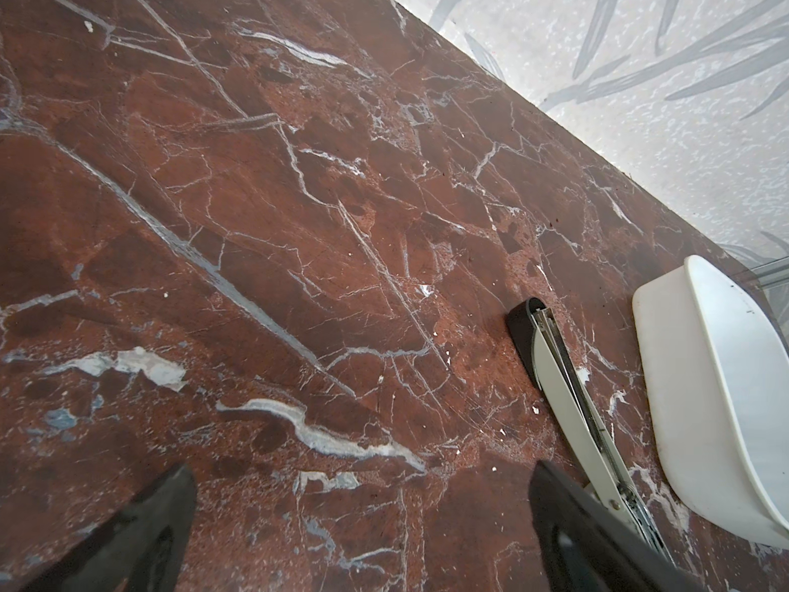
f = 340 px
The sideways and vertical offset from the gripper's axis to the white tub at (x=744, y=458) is 287 mm to the right and 132 mm down.
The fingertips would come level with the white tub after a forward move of 107 mm.
